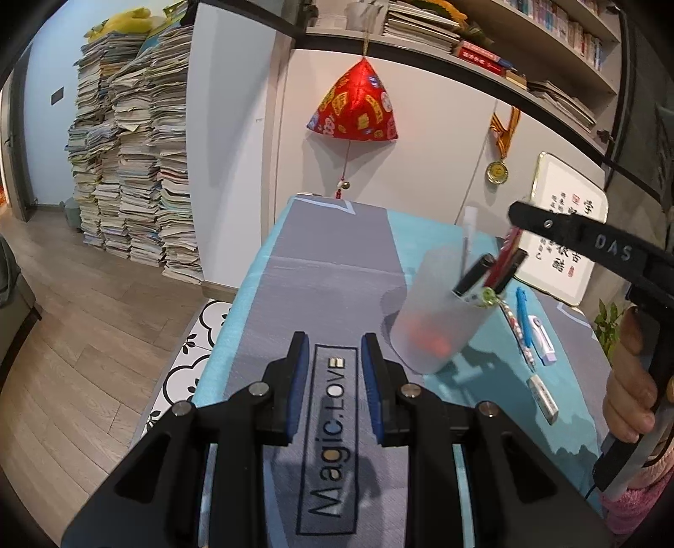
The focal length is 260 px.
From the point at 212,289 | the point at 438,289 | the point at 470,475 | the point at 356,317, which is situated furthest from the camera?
the point at 212,289

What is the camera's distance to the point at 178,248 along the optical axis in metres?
0.852

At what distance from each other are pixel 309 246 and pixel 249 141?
15.21 inches

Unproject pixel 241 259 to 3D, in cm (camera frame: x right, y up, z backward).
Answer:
(-30.2, 4.9, -76.5)

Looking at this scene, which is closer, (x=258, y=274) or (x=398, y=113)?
(x=258, y=274)

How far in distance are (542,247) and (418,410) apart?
1.421ft

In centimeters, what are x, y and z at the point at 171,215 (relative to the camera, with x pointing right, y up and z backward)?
(-60.4, 21.5, -77.6)

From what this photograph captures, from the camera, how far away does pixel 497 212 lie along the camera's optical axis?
637 millimetres

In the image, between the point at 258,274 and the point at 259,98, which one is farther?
the point at 259,98

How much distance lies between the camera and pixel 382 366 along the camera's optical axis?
0.092 meters

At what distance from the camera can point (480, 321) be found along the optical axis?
0.541 feet

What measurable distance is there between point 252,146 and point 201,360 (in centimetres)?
63.3

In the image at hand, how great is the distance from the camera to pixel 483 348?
0.808 feet

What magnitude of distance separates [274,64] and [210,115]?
0.198 m

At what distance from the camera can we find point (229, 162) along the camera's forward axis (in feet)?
1.862

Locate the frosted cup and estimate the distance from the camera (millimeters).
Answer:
(438, 312), 175 millimeters

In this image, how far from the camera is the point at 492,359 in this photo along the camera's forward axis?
23.6 cm

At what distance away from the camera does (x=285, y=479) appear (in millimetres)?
129
